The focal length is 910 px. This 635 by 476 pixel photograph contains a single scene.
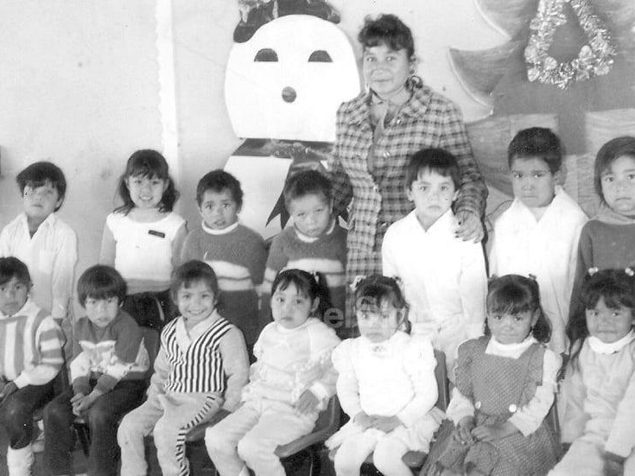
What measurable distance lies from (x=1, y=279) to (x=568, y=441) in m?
1.58

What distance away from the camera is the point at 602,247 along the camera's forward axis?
217 centimetres

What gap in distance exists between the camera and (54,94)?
2868mm

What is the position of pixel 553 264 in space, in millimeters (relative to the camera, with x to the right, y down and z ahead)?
(578, 66, 2232)

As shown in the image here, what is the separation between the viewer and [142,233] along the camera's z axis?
8.87ft

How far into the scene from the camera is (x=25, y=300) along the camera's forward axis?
260cm

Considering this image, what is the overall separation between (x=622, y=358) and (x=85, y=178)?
1744 millimetres

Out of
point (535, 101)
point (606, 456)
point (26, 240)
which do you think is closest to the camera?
point (606, 456)

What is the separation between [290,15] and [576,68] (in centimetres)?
82

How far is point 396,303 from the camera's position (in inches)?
84.0

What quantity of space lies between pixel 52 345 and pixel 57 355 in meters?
0.03

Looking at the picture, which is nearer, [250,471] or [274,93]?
[250,471]

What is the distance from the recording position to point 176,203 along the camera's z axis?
285 cm

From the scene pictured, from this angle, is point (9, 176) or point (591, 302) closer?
point (591, 302)

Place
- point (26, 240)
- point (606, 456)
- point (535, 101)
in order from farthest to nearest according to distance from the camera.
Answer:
1. point (26, 240)
2. point (535, 101)
3. point (606, 456)

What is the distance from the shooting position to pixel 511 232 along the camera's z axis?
2286 mm

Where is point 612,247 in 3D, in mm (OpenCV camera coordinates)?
(700, 22, 2155)

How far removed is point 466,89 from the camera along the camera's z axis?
242 centimetres

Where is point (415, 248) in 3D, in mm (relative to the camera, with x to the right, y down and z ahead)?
(242, 25, 2240)

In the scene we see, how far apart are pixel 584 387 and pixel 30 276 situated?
5.34 ft

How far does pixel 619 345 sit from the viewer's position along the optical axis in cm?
201

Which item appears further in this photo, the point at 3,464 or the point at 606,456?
the point at 3,464

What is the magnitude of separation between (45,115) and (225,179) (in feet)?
2.34
